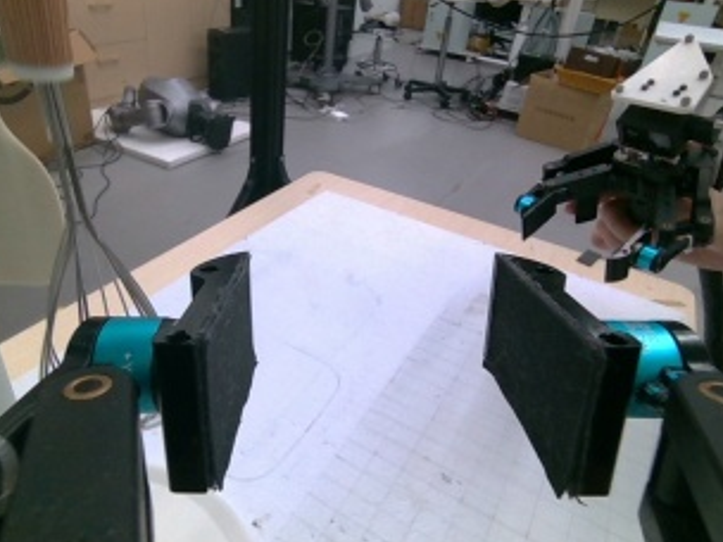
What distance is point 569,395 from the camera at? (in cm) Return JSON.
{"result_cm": 7.8}
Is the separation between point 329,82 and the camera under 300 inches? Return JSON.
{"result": true}
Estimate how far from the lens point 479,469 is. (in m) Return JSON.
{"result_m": 0.409}
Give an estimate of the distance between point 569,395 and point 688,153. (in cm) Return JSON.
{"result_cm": 37.5}
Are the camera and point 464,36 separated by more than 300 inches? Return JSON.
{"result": false}
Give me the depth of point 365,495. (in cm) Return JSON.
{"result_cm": 37.5}
